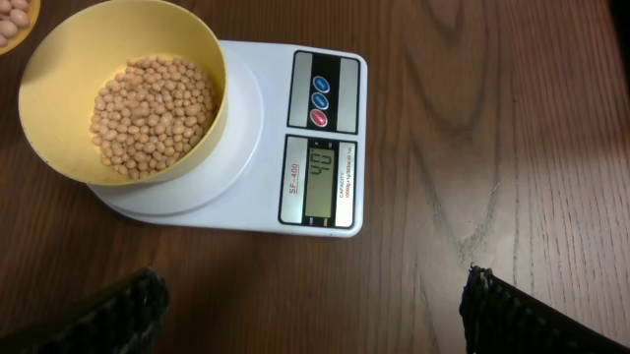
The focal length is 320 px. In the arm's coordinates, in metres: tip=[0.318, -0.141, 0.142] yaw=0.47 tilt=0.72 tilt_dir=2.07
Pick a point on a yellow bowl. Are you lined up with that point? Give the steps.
Yellow bowl: pixel (59, 88)
Where the gripper would land, going straight down: (320, 273)
Error right in the picture ≈ -0.165 m
Error up in the picture ≈ 0.113 m
Picture right, in the arm's axes = (cos(yaw), sin(yaw)) = (cos(0.47), sin(0.47)) = (0.892, 0.453)
Picture up, in the arm's axes = (-sin(yaw), cos(yaw)) = (-0.453, 0.892)
Move = error right × picture right + error up × picture up = -0.165 × (0.892, 0.453) + 0.113 × (-0.453, 0.892) = (-0.198, 0.026) m
Target = tip + move = (0.318, -0.141) + (-0.198, 0.026) = (0.120, -0.115) m
Length of the move = √((-0.198)² + 0.026²) = 0.200 m
Lined up (within 0.02 m)? 0.200 ≥ 0.02, so no
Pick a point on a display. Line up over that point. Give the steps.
Display: pixel (320, 169)
Where the gripper would land, going straight down: (320, 273)
Error right in the picture ≈ 0.000 m
Error up in the picture ≈ 0.076 m
Picture right, in the arm's axes = (cos(yaw), sin(yaw)) = (cos(0.47), sin(0.47)) = (0.892, 0.453)
Picture up, in the arm's axes = (-sin(yaw), cos(yaw)) = (-0.453, 0.892)
Move = error right × picture right + error up × picture up = 0.000 × (0.892, 0.453) + 0.076 × (-0.453, 0.892) = (-0.034, 0.068) m
Target = tip + move = (0.318, -0.141) + (-0.034, 0.068) = (0.284, -0.073) m
Length of the move = √((-0.034)² + 0.068²) = 0.076 m
Lined up before the move (within 0.02 m)? 0.076 ≥ 0.02, so no
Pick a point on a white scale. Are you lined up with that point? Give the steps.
White scale: pixel (325, 108)
Where the gripper would land, going straight down: (320, 273)
Error right in the picture ≈ 0.003 m
Error up in the picture ≈ 0.126 m
Picture right, in the arm's axes = (cos(yaw), sin(yaw)) = (cos(0.47), sin(0.47)) = (0.892, 0.453)
Picture up, in the arm's axes = (-sin(yaw), cos(yaw)) = (-0.453, 0.892)
Move = error right × picture right + error up × picture up = 0.003 × (0.892, 0.453) + 0.126 × (-0.453, 0.892) = (-0.054, 0.114) m
Target = tip + move = (0.318, -0.141) + (-0.054, 0.114) = (0.264, -0.027) m
Length of the move = √((-0.054)² + 0.114²) = 0.126 m
Lined up (within 0.02 m)? 0.126 ≥ 0.02, so no
